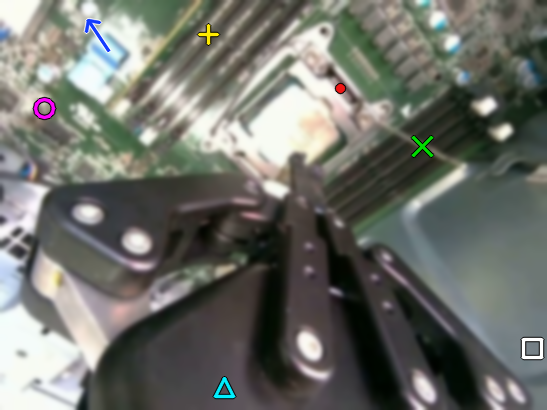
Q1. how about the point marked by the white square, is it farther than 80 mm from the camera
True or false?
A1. true

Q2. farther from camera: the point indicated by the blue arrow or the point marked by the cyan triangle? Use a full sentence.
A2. For the point indicated by the blue arrow versus the point marked by the cyan triangle, the deeper object is the point indicated by the blue arrow.

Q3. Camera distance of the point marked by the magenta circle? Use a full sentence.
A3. Along the camera's viewing axis, the point marked by the magenta circle is 204 mm out.

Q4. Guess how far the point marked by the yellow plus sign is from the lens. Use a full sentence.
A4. The point marked by the yellow plus sign is at a depth of 178 mm.

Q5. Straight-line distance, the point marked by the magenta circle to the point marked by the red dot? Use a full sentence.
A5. The segment joining the point marked by the magenta circle and the point marked by the red dot has a length of 178 mm.

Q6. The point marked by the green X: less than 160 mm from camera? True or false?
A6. false

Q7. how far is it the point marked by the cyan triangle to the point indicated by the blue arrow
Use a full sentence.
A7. The straight-line distance between the point marked by the cyan triangle and the point indicated by the blue arrow is 199 mm.

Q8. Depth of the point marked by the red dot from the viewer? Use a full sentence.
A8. The point marked by the red dot lies at roughly 190 mm from the camera.

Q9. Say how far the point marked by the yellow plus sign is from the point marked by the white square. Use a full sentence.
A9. As the crow flies, the point marked by the yellow plus sign to the point marked by the white square is 202 mm.

